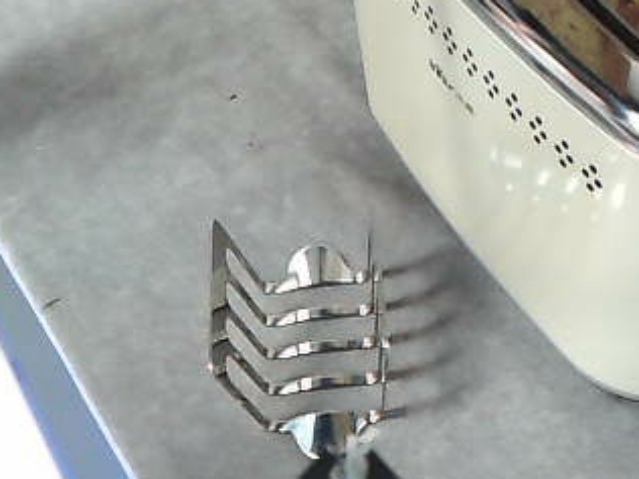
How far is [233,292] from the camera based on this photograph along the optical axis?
1.470 feet

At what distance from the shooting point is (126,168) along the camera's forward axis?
0.52 metres

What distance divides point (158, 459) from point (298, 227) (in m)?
0.14

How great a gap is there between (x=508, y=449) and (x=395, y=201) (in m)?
0.15

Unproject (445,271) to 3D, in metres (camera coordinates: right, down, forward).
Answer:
(0.063, 0.016, 0.450)

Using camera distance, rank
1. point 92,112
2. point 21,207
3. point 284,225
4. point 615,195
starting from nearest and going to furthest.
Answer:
point 615,195
point 284,225
point 21,207
point 92,112

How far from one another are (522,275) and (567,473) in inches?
3.45

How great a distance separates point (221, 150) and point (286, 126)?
0.128ft

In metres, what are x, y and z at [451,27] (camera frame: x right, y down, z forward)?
(0.048, -0.077, 0.333)

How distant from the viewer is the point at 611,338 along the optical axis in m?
0.35

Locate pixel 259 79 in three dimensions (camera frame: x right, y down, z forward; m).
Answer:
(-0.035, -0.093, 0.543)

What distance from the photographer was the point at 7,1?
2.008 feet

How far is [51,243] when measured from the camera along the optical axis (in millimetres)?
496

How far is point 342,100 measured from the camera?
0.52m

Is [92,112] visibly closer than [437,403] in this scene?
No

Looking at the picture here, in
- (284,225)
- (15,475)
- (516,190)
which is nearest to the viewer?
(516,190)

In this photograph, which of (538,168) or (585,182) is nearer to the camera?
(585,182)

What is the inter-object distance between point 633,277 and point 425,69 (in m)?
0.13

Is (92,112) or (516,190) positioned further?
(92,112)

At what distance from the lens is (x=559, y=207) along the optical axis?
12.84 inches

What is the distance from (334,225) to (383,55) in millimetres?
94

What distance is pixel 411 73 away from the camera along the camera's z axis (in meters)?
0.40

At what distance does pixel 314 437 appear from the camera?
1.348 ft
